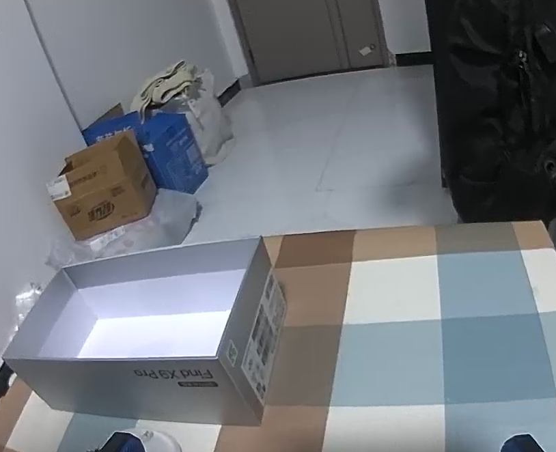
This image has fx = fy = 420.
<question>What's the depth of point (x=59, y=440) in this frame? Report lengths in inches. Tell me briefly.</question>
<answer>The camera sees point (x=59, y=440) at a depth of 9.7 inches.</answer>
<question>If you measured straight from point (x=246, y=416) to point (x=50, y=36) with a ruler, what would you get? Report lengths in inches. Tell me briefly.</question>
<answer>As the crow flies, point (x=246, y=416) to point (x=50, y=36) is 57.3 inches.</answer>
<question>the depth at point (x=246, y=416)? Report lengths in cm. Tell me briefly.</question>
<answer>Looking through the camera, point (x=246, y=416) is about 21.4 centimeters away.</answer>
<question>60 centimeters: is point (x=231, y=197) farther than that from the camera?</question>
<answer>Yes</answer>
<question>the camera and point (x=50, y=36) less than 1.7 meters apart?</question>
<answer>Yes</answer>
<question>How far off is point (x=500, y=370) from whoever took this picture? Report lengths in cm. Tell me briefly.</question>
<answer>Point (x=500, y=370) appears at a camera distance of 19.8 centimeters.</answer>
